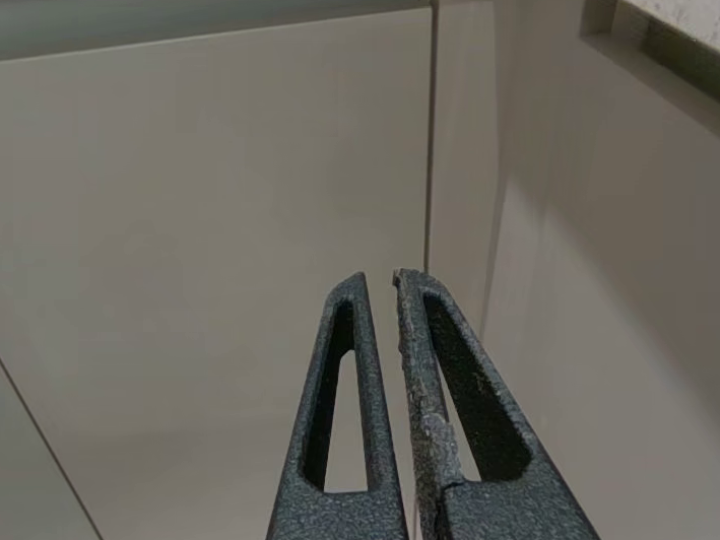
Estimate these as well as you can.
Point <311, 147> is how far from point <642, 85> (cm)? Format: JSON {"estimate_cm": 19.4}
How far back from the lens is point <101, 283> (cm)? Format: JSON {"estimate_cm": 42.5}
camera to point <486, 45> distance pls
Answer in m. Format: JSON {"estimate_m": 0.386}
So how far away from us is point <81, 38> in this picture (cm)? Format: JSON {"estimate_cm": 33.7}
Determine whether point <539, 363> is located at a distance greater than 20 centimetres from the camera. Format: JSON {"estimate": true}
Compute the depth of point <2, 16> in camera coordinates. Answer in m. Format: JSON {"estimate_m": 0.324}
